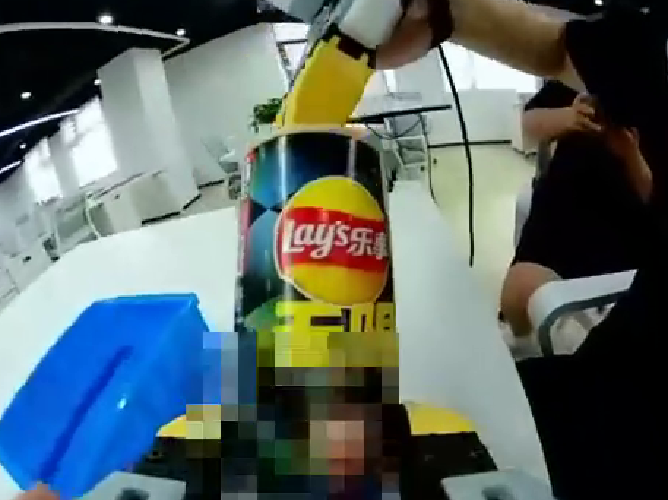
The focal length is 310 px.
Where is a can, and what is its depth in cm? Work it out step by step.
Location: (313, 263)
Opposite edges: (256, 366), (382, 366)
Size in pixels = 382 - 256 = 126 px
Actual size ≈ 3.6 cm
Depth = focal length · actual size / size in pixels = 310 · 3.6 / 126 = 8.9 cm
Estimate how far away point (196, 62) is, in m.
3.924
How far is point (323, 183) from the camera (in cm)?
8.4
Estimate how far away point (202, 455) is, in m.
0.070
